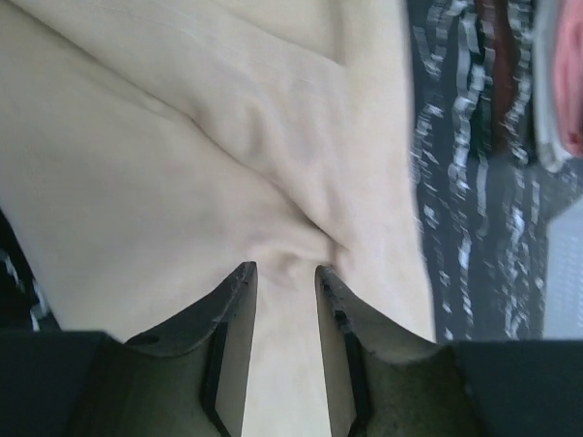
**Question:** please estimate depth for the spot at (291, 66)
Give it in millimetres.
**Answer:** 199 mm

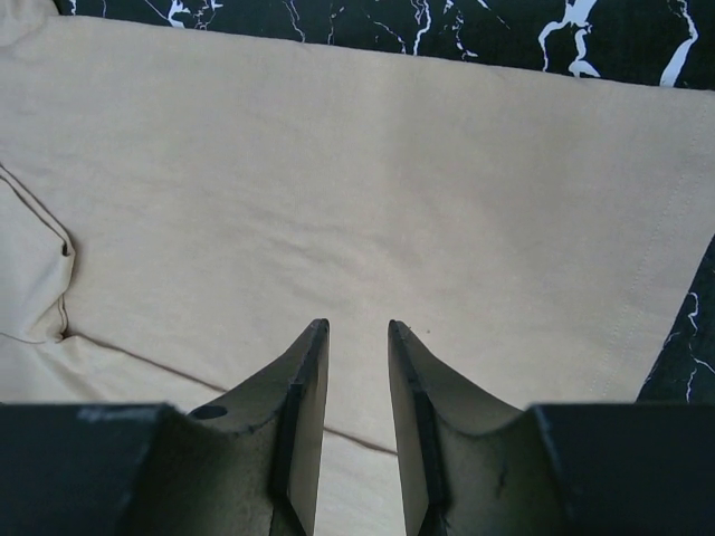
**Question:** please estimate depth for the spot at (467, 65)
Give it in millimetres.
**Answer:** 215 mm

